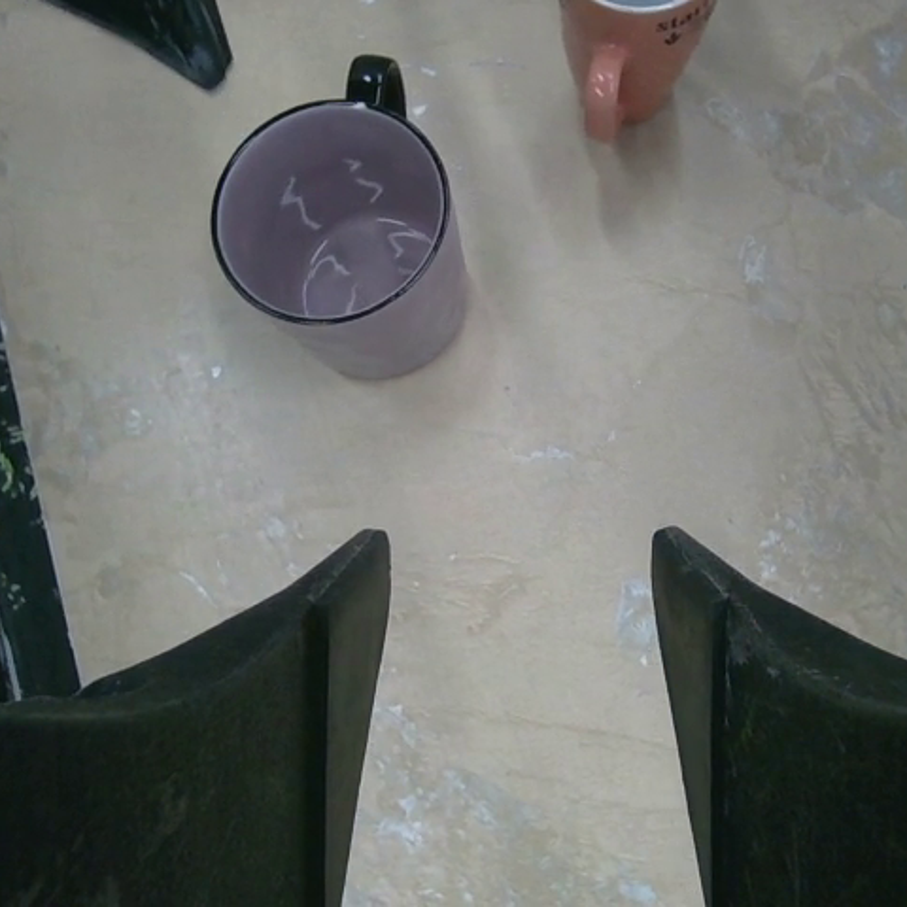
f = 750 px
On the horizontal axis of the image, the gripper is positioned relative to the handle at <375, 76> on the right.
The handle at <375, 76> is offset from the cup at <333, 222>, in the camera's directions, by 28 mm to the right, 42 mm up and 47 mm back.
